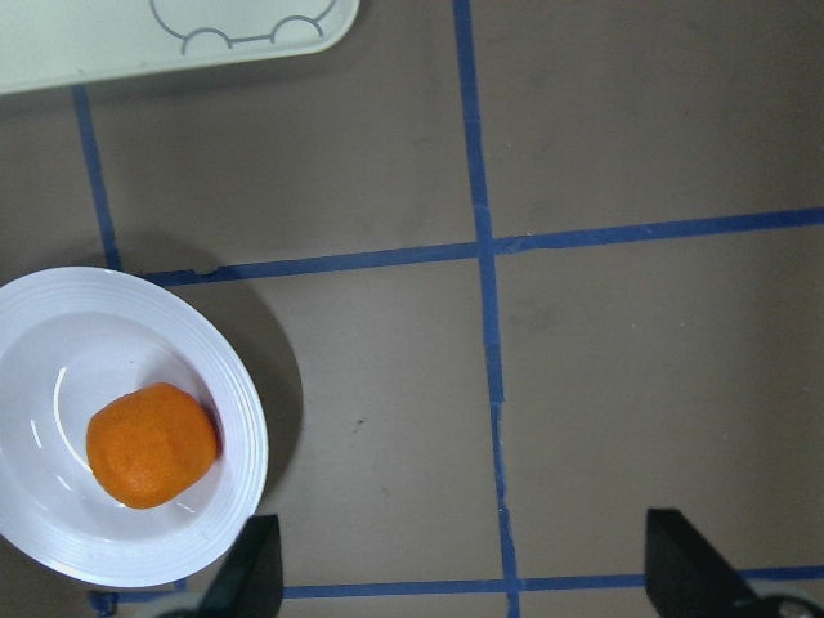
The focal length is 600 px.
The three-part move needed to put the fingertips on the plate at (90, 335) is 22.8 cm left, 1.9 cm up and 23.7 cm forward.
